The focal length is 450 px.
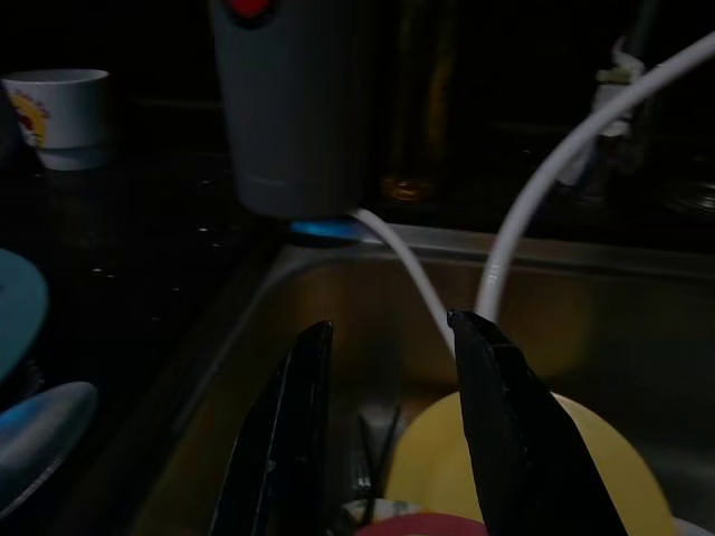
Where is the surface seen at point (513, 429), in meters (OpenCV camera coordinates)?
(0.025, 0.027, 0.071)

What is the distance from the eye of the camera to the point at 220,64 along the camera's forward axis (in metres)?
0.326

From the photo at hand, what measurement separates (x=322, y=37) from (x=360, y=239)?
0.532ft

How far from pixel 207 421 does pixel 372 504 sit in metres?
0.187

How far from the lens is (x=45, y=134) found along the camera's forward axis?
415mm

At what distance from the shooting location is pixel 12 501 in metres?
0.150

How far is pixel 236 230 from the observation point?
34.2cm

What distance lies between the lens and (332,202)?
36.4cm

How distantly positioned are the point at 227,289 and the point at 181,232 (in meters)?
0.071

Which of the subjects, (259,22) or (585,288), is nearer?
(259,22)

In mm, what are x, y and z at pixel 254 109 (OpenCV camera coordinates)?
(-74, -106, 324)

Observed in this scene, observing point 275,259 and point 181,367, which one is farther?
point 275,259

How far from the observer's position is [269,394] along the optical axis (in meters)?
0.079

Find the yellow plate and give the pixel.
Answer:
(444, 456)

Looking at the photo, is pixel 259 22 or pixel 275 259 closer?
pixel 259 22

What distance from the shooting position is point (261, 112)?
322 mm

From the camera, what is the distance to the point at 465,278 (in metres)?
0.378

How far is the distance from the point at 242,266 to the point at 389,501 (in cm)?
22.9
